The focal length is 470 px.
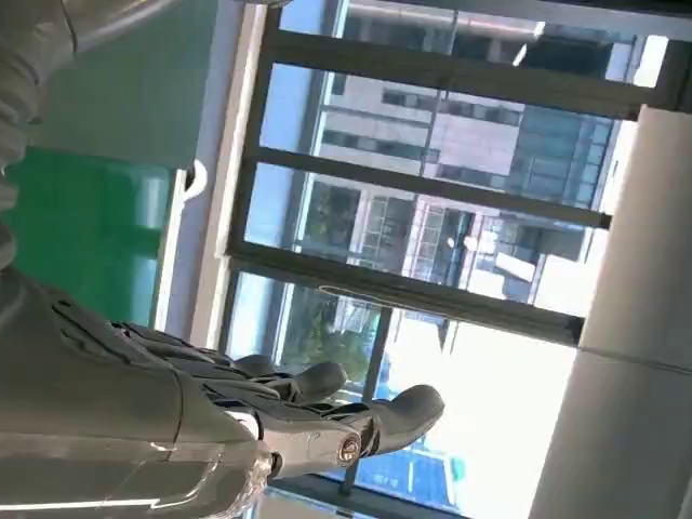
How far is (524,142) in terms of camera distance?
2730mm

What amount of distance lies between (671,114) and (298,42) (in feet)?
6.85

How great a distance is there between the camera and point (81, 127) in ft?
1.81

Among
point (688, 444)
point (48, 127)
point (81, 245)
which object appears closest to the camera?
point (48, 127)

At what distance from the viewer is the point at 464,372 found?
2918 millimetres

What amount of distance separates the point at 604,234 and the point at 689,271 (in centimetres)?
43.8

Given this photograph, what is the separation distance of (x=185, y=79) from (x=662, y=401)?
2824mm

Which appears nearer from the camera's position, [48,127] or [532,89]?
[48,127]

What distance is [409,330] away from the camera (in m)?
2.96

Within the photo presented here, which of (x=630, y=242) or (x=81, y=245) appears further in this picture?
(x=630, y=242)

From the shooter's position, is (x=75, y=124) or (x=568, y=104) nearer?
(x=75, y=124)

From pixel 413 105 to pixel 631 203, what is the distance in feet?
4.29

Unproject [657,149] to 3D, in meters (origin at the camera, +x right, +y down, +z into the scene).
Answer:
(1.608, -0.568, 2.454)

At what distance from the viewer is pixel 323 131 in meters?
2.92

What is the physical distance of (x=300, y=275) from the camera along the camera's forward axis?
300.2 centimetres

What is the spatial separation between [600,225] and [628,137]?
497mm

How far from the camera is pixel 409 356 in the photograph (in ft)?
9.76

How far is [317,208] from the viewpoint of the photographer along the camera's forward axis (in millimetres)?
2969

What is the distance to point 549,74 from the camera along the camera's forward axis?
8.677 ft

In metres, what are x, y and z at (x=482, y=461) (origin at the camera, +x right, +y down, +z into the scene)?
(0.856, 1.268, 2.948)

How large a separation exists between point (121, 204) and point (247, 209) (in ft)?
7.51

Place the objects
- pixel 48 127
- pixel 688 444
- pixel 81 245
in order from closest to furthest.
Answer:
pixel 48 127 → pixel 81 245 → pixel 688 444

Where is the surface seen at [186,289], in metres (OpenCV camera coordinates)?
(-0.959, 0.178, 2.775)
